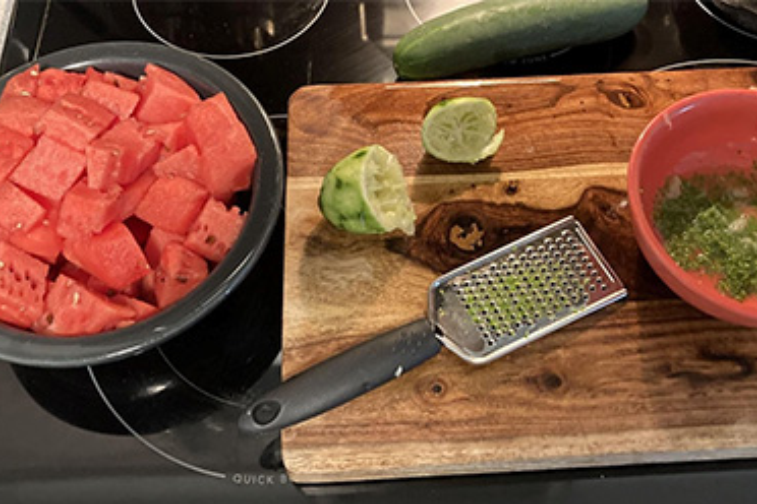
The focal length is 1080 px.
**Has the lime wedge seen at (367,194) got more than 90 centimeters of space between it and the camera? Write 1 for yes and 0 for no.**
0

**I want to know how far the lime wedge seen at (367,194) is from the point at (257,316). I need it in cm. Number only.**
11

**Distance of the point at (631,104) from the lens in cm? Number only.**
70

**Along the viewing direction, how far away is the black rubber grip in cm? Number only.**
58

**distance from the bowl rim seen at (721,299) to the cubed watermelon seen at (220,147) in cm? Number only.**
30

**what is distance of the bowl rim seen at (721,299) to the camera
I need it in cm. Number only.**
58

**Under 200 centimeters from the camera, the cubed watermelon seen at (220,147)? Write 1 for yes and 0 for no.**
1

